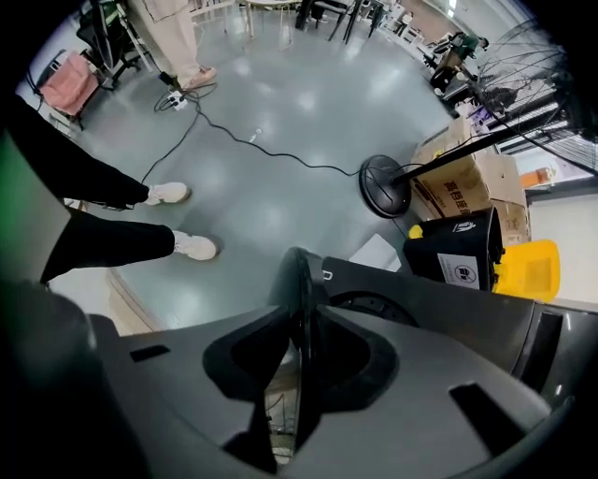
Q1. How far back from the lens is the surface at (x=368, y=307)?
A1. Looks like 0.284m.

Q2. Please estimate how far the surface at (x=227, y=238) lies from the surface at (x=350, y=259).
A2. About 0.651m.

Q3. What's the distance from my viewpoint to the surface at (x=267, y=277)?
A3. It's 0.674m away.

Q4. Let me know the depth of the surface at (x=227, y=238).
A4. I'd estimate 0.642m.

